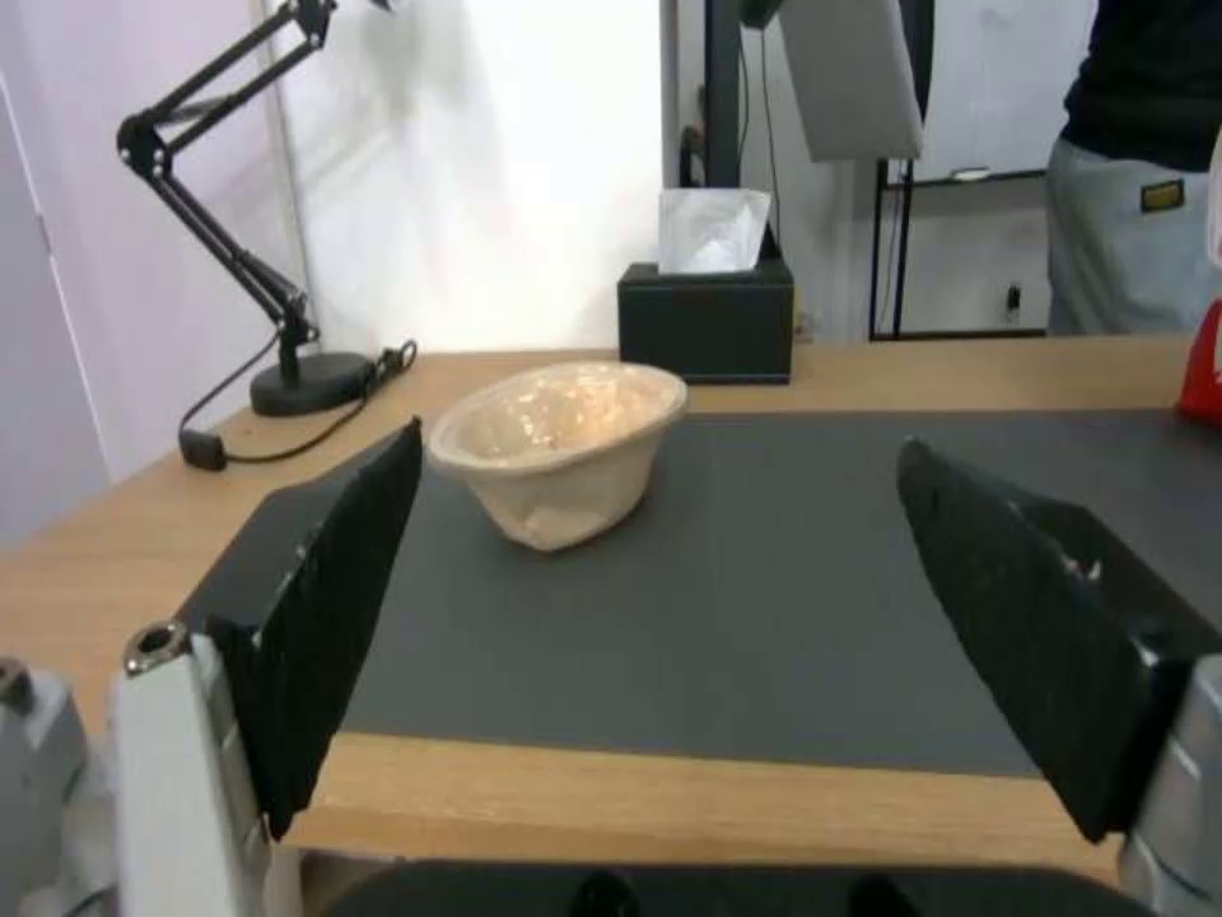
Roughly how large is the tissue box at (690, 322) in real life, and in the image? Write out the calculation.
Actual size ≈ 19.8 cm
Edges: (619, 322), (792, 322)
Size in pixels = 792 - 619 = 173 px
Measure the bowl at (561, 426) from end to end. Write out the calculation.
Actual size ≈ 13.8 cm
Edges: (510, 377), (638, 501)
Size in pixels = sqrt((638 - 510)^2 + (501 - 377)^2) = 178 px
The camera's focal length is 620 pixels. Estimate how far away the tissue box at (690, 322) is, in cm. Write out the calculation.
Depth = focal length * actual size / size in pixels = 620 * 19.8 / 173 = 71.0 cm
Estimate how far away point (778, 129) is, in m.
2.76
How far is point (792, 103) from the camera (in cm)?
272.6
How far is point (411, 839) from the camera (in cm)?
30.2
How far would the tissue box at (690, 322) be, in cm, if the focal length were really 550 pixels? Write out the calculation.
Depth = focal length * actual size / size in pixels = 550 * 19.8 / 173 = 62.9 cm
